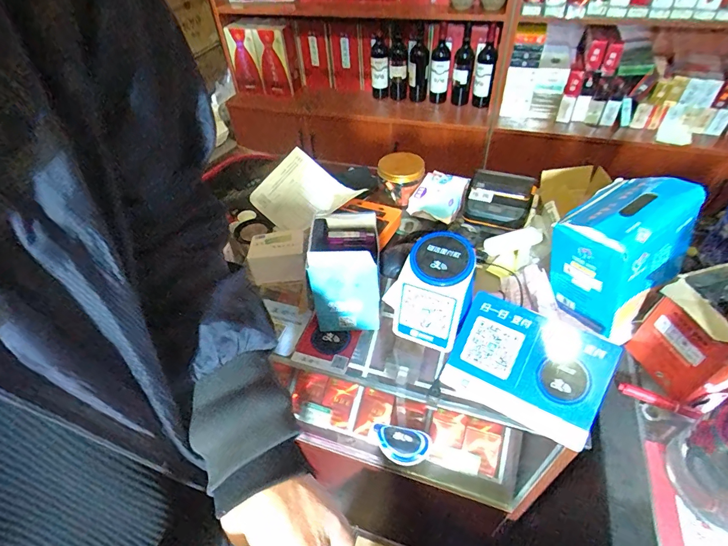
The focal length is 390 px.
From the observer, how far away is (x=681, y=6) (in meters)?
1.22

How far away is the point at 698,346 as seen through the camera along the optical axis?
1.282 ft

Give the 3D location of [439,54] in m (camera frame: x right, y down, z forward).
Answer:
(0.287, -0.836, 1.494)

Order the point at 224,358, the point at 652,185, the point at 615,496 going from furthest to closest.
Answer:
the point at 652,185, the point at 615,496, the point at 224,358

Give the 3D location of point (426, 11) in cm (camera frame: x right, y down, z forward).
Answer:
(22.5, -94.7, 141.9)

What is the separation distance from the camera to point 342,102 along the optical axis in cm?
176.2

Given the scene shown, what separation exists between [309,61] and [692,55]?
4.563 ft

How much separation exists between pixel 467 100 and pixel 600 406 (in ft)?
4.76

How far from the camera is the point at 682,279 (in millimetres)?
396

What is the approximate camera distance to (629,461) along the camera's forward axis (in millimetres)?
389

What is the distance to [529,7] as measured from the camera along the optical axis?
1.24 m

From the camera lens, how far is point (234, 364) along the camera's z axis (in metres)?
0.29

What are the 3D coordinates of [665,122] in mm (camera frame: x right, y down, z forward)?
(1128, -561, 1463)

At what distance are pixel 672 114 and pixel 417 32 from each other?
971mm

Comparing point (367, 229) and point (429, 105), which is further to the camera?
point (429, 105)

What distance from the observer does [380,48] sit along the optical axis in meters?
1.56

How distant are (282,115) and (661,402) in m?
1.74

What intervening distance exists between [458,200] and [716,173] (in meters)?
1.25

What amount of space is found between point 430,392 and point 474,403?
0.173ft

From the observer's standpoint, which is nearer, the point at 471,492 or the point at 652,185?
the point at 652,185

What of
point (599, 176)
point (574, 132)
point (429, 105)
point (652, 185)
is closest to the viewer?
point (652, 185)

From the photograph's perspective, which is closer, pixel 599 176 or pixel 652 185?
pixel 652 185

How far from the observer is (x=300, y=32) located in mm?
1600
